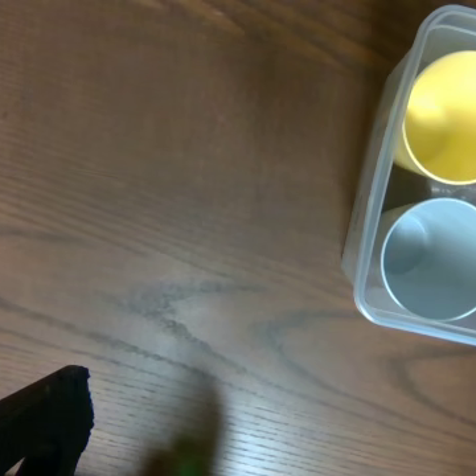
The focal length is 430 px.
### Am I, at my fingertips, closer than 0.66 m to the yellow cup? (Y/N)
Y

